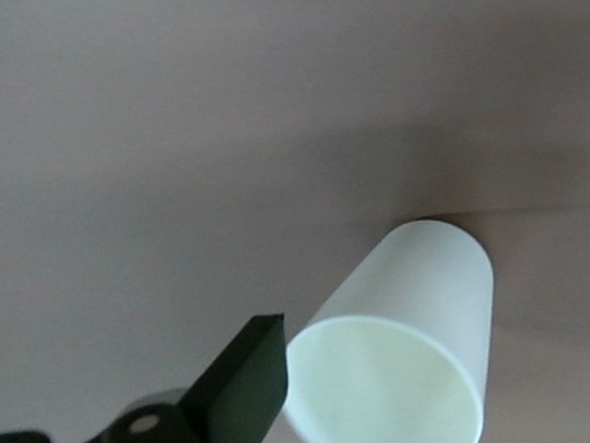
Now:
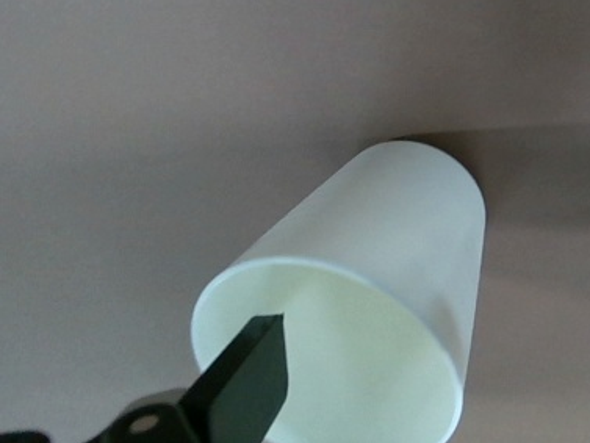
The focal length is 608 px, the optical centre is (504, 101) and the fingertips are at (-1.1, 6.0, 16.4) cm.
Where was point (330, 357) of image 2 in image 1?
[373, 392]
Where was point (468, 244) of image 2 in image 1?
[483, 302]
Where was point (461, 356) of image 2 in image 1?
[483, 385]
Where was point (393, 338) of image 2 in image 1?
[424, 377]
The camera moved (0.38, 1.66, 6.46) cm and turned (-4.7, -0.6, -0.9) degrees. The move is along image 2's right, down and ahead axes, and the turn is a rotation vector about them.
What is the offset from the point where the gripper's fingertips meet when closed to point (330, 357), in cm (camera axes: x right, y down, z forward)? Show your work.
Match in image 1: (373, 392)
Lens distortion: small
Corrected for the turn = (373, 392) rotated by (4.7, 0.6, 0.9) degrees = (380, 330)
Shift in x = 380 − 330 = 50 px
Pixels from centre = 380 − 504 = -124 px
Depth = (focal length × move right − pixels from centre × move ahead) ÷ shift = (608 × 0.38 − (-124) × 6.46) ÷ 50 = (231.04 − (-801.04)) ÷ 50 = 1032.08 ÷ 50 = 20.6 cm
Right of the camera = (x − centre x) × depth ÷ focal length = (330 − 504) × 20.6 ÷ 608 = -5.9 cm
Down from the camera = (y − centre y) × depth ÷ focal length = (357 − 101) × 20.6 ÷ 608 = 8.7 cm
From the fingertips = (right, down, depth) − fingertips = (-5.9, 8.7, 20.6) − (-1.1, 6.0, 16.4) = (-4.8, 2.7, 4.2) cm
Would closing now pinch that exact spot? no
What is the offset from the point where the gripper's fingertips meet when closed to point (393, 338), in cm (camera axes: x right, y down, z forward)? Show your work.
Match in image 1: (424, 377)
Lens distortion: small
Corrected for the turn = (424, 377) rotated by (4.7, 0.6, 0.9) degrees = (429, 317)
Shift in x = 429 − 393 = 36 px
Pixels from centre = 429 − 504 = -75 px
Depth = (focal length × move right − pixels from centre × move ahead) ÷ shift = (608 × 0.38 − (-75) × 6.46) ÷ 36 = (231.04 − (-484.5)) ÷ 36 = 715.54 ÷ 36 = 19.9 cm
Right of the camera = (x − centre x) × depth ÷ focal length = (393 − 504) × 19.9 ÷ 608 = -3.6 cm
Down from the camera = (y − centre y) × depth ÷ focal length = (338 − 101) × 19.9 ÷ 608 = 7.8 cm
From the fingertips = (right, down, depth) − fingertips = (-3.6, 7.8, 19.9) − (-1.1, 6.0, 16.4) = (-2.5, 1.8, 3.5) cm
Would closing now pinch that exact spot? no
